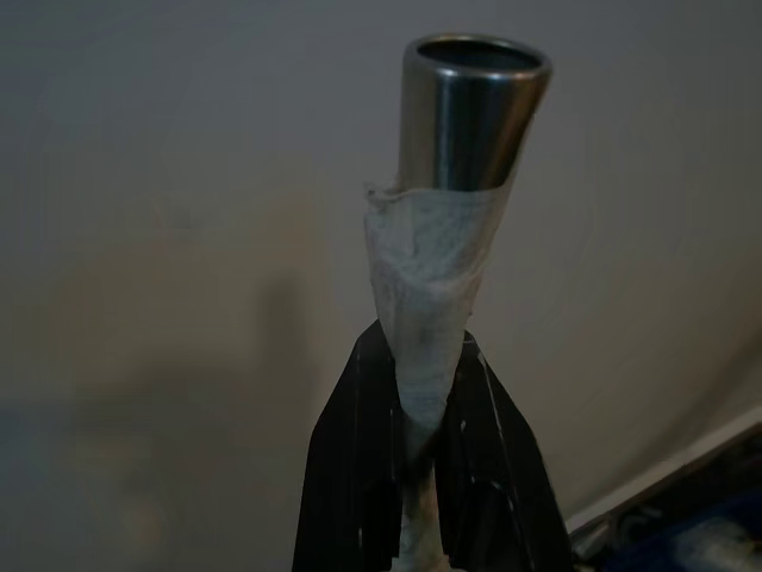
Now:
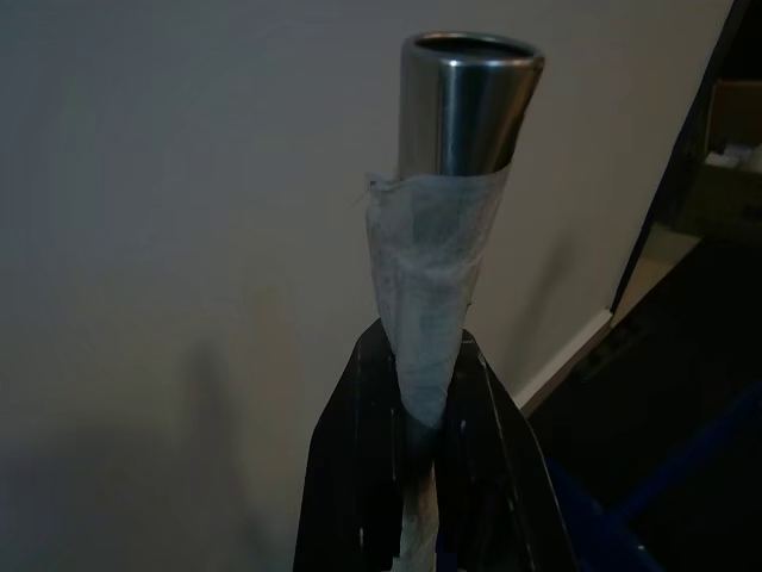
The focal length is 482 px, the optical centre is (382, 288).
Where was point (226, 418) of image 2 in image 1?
hidden
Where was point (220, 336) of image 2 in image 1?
hidden
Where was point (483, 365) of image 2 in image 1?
on the gripper
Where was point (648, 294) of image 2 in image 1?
out of view
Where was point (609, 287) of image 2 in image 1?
out of view
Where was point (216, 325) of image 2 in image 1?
hidden
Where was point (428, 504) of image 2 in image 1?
on the gripper
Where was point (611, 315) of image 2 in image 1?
out of view
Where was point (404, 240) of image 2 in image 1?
moved
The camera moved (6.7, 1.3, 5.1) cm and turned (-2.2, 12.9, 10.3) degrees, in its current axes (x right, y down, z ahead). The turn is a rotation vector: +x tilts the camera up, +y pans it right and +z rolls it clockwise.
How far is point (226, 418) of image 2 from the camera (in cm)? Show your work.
In image 1: hidden, so can't triangulate
Depth by eye ~ 27.3 cm
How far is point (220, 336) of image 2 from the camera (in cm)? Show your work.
In image 1: hidden, so can't triangulate
Depth by eye ~ 23.5 cm
